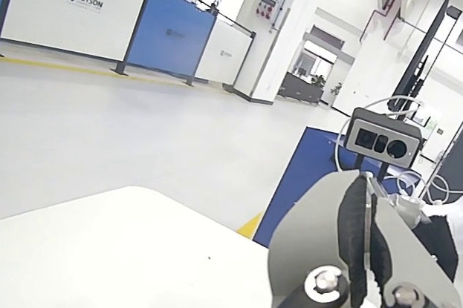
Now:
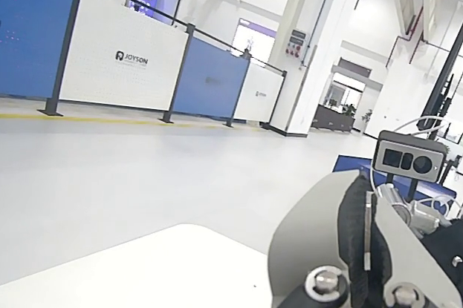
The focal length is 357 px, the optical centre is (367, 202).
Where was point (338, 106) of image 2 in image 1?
[307, 76]
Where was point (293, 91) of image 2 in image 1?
[261, 55]
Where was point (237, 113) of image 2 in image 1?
[199, 72]
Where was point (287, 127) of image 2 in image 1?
[253, 92]
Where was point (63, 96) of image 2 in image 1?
[5, 34]
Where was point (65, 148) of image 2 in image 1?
[4, 92]
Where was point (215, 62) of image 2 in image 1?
[179, 14]
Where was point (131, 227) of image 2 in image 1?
[75, 185]
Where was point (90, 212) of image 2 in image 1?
[28, 165]
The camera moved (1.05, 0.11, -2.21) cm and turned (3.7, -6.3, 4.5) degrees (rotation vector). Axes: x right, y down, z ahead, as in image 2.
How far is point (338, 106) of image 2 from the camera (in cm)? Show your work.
Same point in image 1: (307, 76)
Lens distortion: small
With the camera's turn undone = (307, 76) rotated by (-3.7, 6.3, -4.5) degrees = (339, 106)
Parallax in x = 339 - 338 = 1 px, too small to triangulate
Depth by eye ≈ 720.9 cm
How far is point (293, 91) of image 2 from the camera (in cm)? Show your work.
Same point in image 1: (261, 55)
Lens distortion: small
With the camera's turn undone = (261, 55) rotated by (-3.7, 6.3, -4.5) degrees = (295, 92)
Parallax in x = 295 - 293 = 2 px, too small to triangulate
Depth by eye ≈ 555.2 cm
